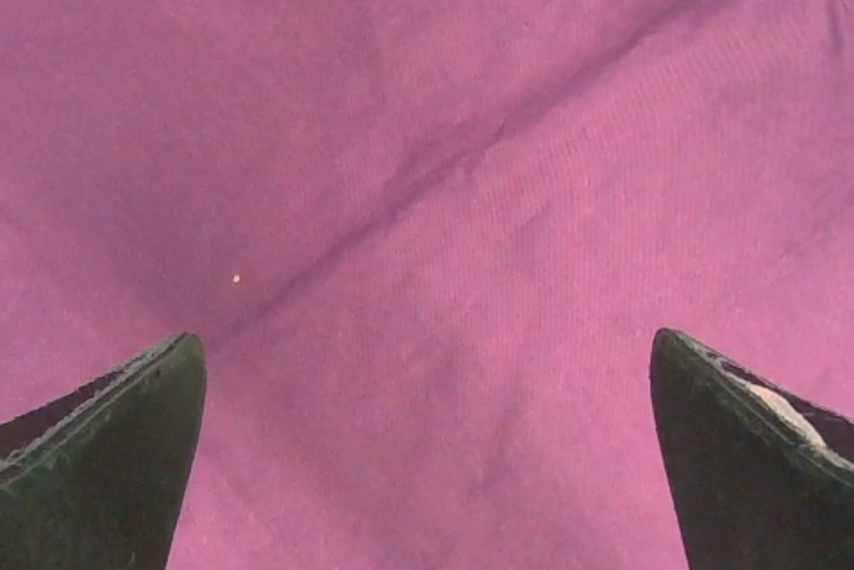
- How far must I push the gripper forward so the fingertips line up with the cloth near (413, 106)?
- 141 millimetres
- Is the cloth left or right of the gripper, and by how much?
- Left: 5 millimetres
